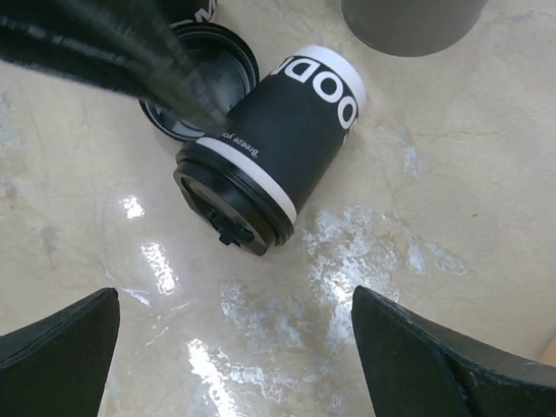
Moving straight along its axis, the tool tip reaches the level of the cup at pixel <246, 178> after 8.7 cm.
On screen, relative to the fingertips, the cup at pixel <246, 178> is higher.
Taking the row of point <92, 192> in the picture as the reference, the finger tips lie below it.
